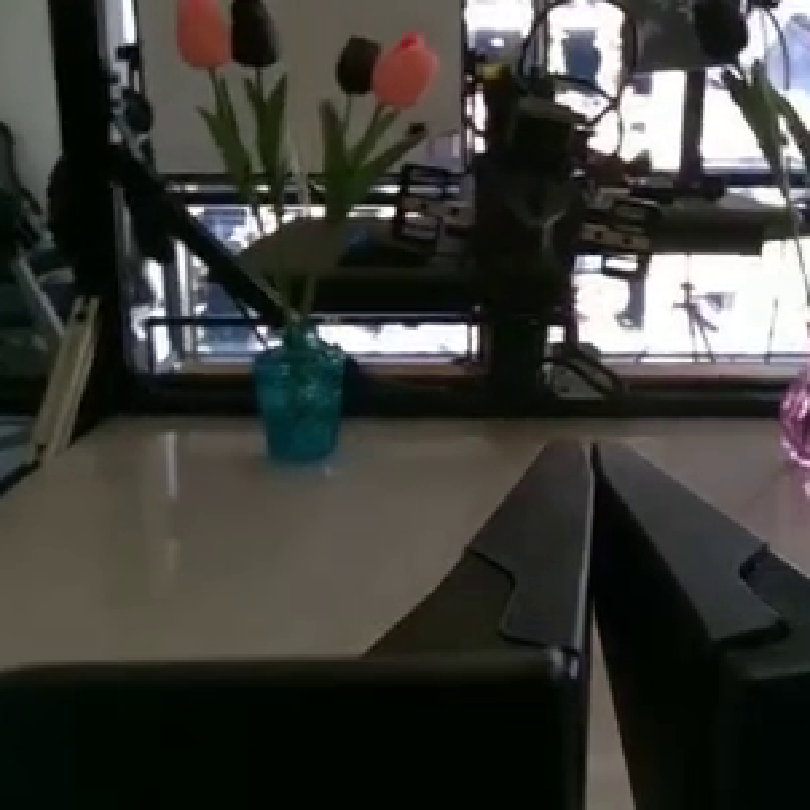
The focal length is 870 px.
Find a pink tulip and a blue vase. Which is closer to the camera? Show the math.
Pink tulip: pixel (406, 71), depth ~ 54.5 cm
Blue vase: pixel (299, 368), depth ~ 66.0 cm
Compare the depths: 54.5 < 66.0
Answer: pink tulip
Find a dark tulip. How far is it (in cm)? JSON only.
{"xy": [250, 20], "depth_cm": 54.9}
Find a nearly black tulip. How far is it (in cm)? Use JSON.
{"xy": [352, 76], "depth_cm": 66.3}
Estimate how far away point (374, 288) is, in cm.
113.1
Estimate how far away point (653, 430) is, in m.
0.748
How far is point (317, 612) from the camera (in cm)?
45.9
